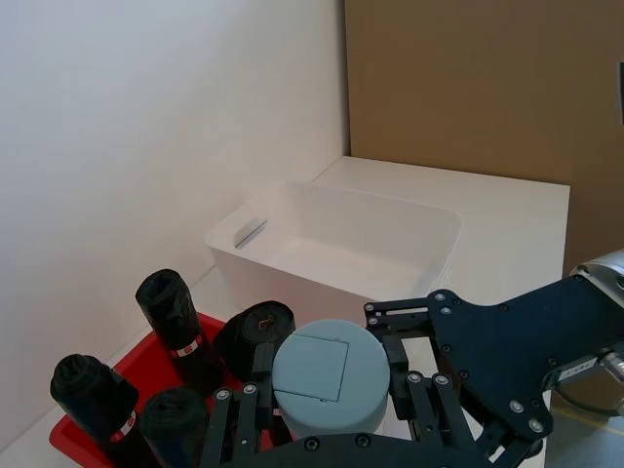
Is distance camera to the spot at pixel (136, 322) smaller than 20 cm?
No
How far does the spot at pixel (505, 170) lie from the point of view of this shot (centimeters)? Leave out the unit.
80.8
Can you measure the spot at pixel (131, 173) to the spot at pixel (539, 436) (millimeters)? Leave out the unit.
481
